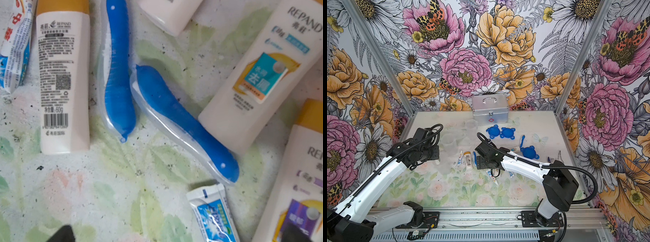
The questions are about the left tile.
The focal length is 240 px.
Q1. Is the separation between the white-blue tube at pixel <221, 241> and the camera under 100 millimeters? True or false?
A1. False.

Q2. In three-dimensional space, how far apart are the white-blue tube at pixel <221, 241> and the spot at <66, 12>, in millimeters?
A2. Approx. 194 millimeters.

Q3. how far is the spot at <29, 180> from the spot at <196, 27> in real life
Report lengths in millimeters.
A3. Approx. 188 millimeters.

Q4. Depth estimate for the spot at <206, 183>, please. Report lengths in millimeters.
A4. Approx. 187 millimeters.

Q5. Quick check: how far is the spot at <206, 183> from the spot at <45, 166>, in millimeters?
A5. Approx. 138 millimeters.

Q6. what depth is the spot at <29, 180> at
Report lengths in millimeters.
A6. Approx. 221 millimeters.

